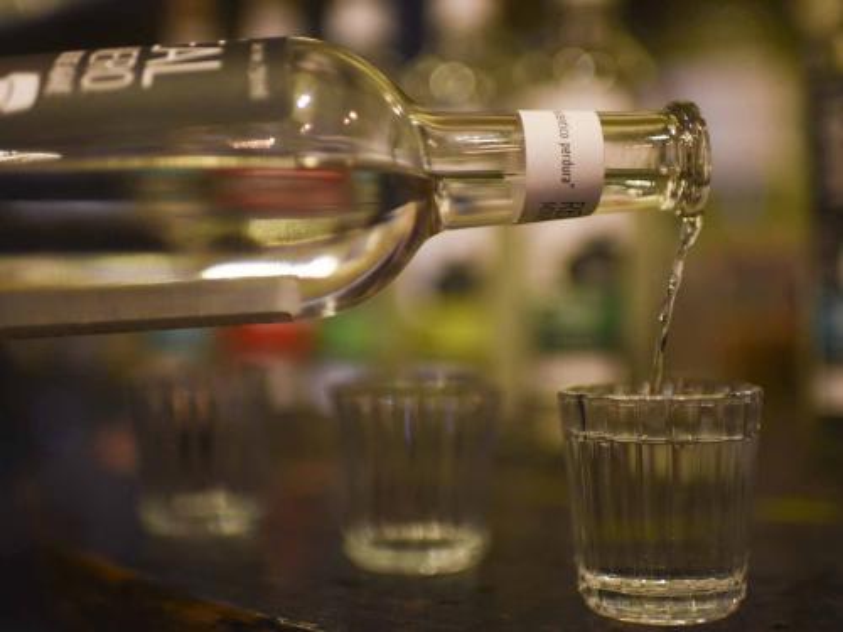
I want to know how far the bottle mouth at [690, 157] is from the camera. Use mm.
About 500 mm

How far is pixel [201, 486] from where the picture was taken? Use mm.
About 595 mm

distance camera the white label on bottle neck at [562, 164]
Use mm.
About 487 mm

Would you say the glass rim at [666, 396] lies more than 1000 mm from where the camera is? Return a boolean.
False

Judging from the image, how far is the clear glass bottle neck at [628, 164] from the stream of pouring liquid at [670, 297]? Use mm.
About 37 mm

The small glass tumbler at [661, 498] and pixel [213, 398]: which is further from the camera?
Pixel [213, 398]

camera to the stream of pouring liquid at [670, 297] distance pls
Use mm.
About 495 mm

